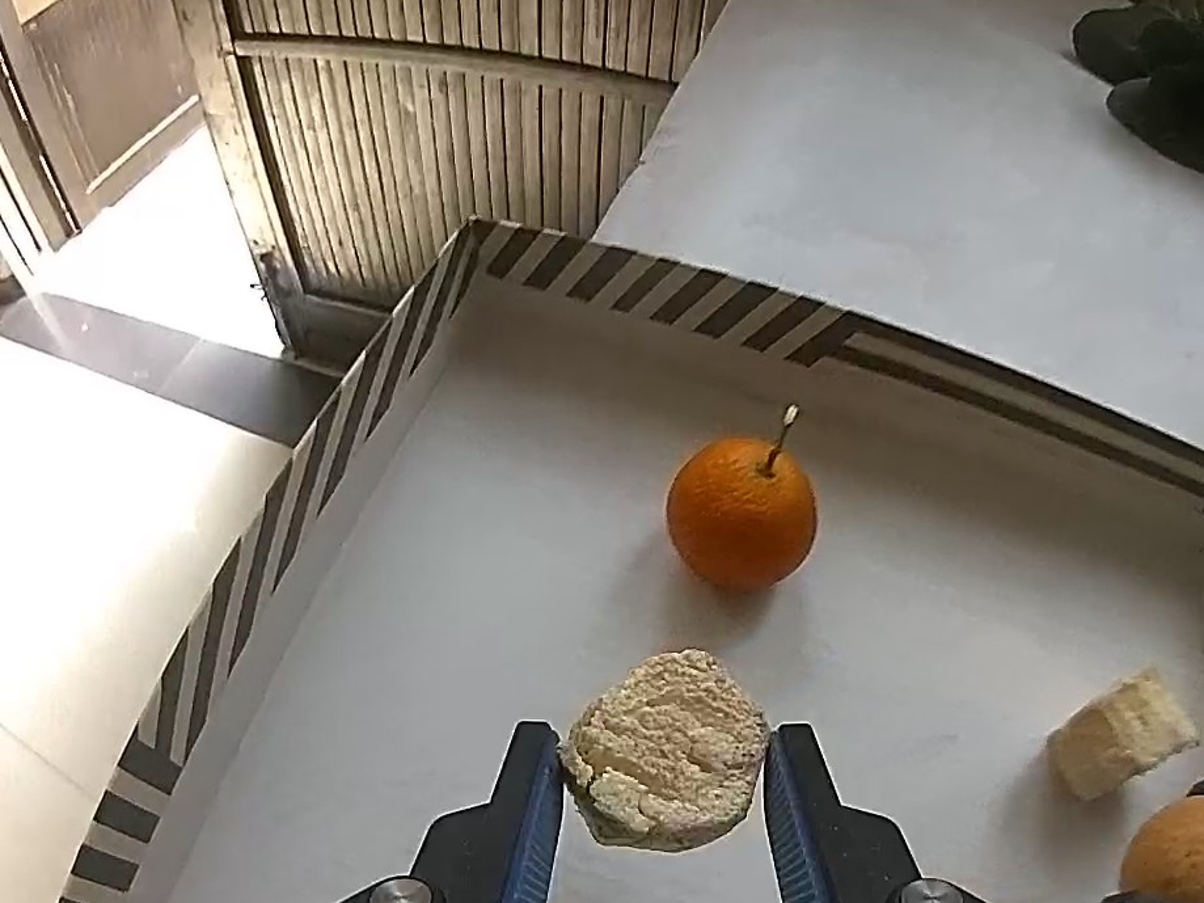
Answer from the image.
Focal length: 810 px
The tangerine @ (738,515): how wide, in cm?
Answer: 3.0
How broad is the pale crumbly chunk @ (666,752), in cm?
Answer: 3.1
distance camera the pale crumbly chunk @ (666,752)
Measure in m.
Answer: 0.114
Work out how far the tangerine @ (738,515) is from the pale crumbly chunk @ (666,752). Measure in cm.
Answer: 6.0
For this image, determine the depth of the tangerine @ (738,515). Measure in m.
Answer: 0.159
